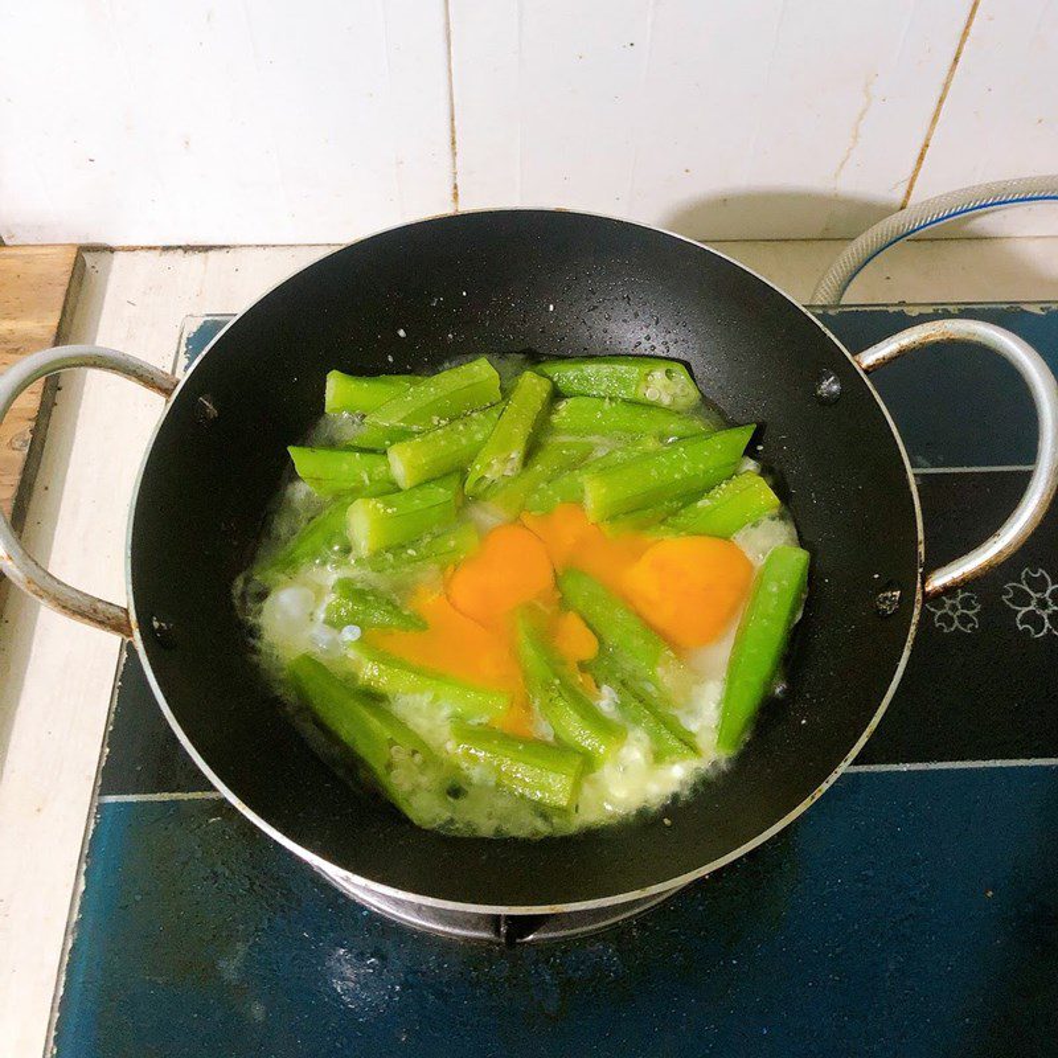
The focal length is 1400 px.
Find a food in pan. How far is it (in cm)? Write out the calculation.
Location: (527, 591)
Edge pixels: (237, 591), (804, 587)
Size in the image = √((804 - 237)² + (591 - 587)²) = 567 px
Physical size ≈ 21.2 cm
Distance from the camera = focal length × physical size / size in the image = 1400 × 21.2 / 567 = 52.3 cm
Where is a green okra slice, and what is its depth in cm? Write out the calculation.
Location: (762, 640)
Edge pixels: (722, 751), (794, 548)
Size in the image = √((794 - 722)² + (751 - 548)²) = 215 px
Physical size ≈ 7.8 cm
Distance from the camera = focal length × physical size / size in the image = 1400 × 7.8 / 215 = 50.8 cm
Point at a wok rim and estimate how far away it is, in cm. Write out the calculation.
Location: (515, 907)
Edge pixels: (131, 623), (918, 597)
Size in the image = √((918 - 131)² + (623 - 597)²) = 787 px
Physical size ≈ 24.0 cm
Distance from the camera = focal length × physical size / size in the image = 1400 × 24.0 / 787 = 42.7 cm
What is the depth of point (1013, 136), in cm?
63.1
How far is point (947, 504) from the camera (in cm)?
56.7
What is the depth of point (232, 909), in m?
0.487
